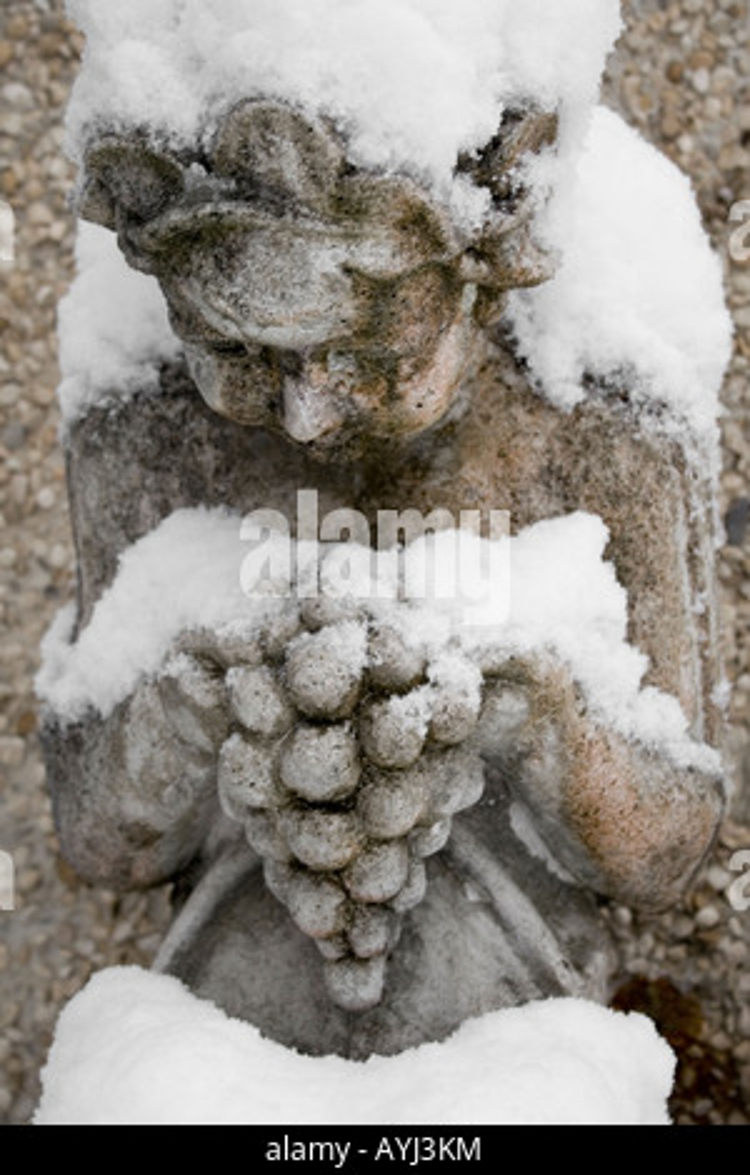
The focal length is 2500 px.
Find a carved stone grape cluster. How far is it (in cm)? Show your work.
Location: (338, 771)
Opposite edges: (303, 606), (378, 1001)
Size in the image = √((378 − 303)² + (1001 − 606)²) = 402 px
Physical size ≈ 16.4 cm
Depth = focal length × physical size ÷ size in the image = 2500 × 16.4 ÷ 402 = 102.0 cm
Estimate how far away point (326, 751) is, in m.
0.996
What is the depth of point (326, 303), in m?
0.935
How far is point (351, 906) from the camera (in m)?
1.065
